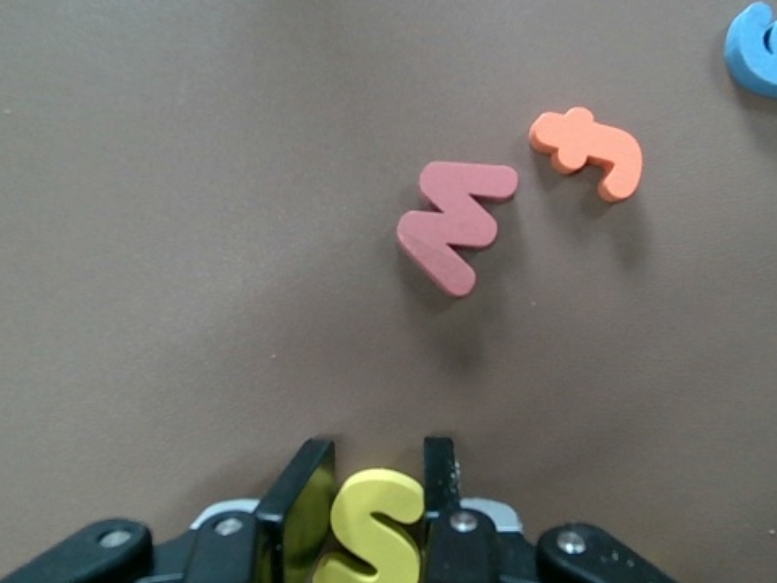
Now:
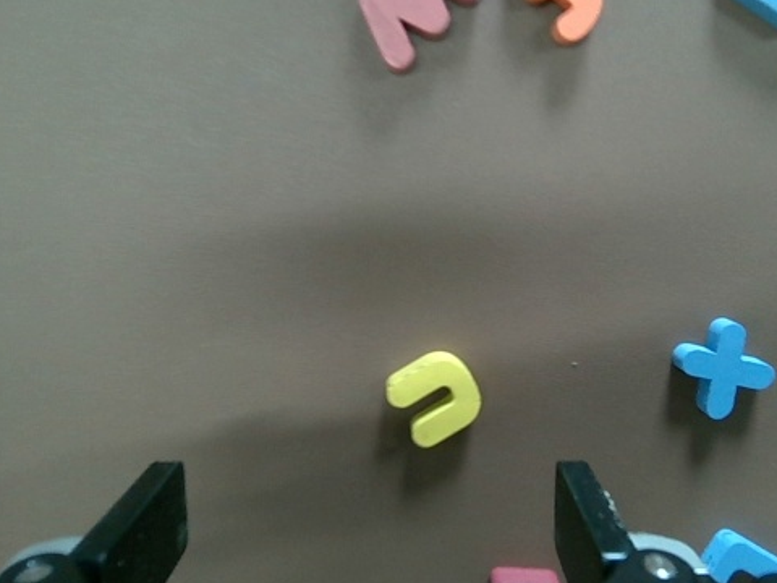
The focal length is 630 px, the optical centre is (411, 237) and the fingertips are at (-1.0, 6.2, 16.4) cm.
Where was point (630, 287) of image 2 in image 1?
out of view
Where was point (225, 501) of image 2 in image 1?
out of view
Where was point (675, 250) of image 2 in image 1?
out of view
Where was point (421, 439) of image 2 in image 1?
out of view
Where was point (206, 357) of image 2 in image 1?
out of view
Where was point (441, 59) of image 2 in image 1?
[499, 263]
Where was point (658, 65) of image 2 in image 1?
[714, 184]
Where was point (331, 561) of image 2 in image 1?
out of view
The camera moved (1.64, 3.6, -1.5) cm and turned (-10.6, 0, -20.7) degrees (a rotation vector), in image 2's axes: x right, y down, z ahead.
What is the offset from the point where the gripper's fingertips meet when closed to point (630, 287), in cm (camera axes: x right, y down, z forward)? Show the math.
Same point in image 1: out of view, so can't triangulate
Depth ≈ 19.1 cm
Right of the camera = (x - centre x) × depth / focal length = (630 - 411) × 19.1 / 630 = 6.6 cm
Down from the camera = (y - centre y) × depth / focal length = (287 - 237) × 19.1 / 630 = 1.5 cm
Offset = (right, down, depth) - fingertips = (6.6, 1.5, 19.1) - (-1.0, 6.2, 16.4) = (7.6, -4.7, 2.7) cm
Between the fingers? no
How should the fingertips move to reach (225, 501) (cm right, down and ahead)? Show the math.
Same point in image 1: out of view, so can't triangulate
Depth ≈ 19.0 cm
Right of the camera = (x - centre x) × depth / focal length = (225 - 411) × 19.0 / 630 = -5.6 cm
Down from the camera = (y - centre y) × depth / focal length = (501 - 237) × 19.0 / 630 = 8.0 cm
Offset = (right, down, depth) - fingertips = (-5.6, 8.0, 19.0) - (-1.0, 6.2, 16.4) = (-4.6, 1.8, 2.6) cm
Between the fingers? no
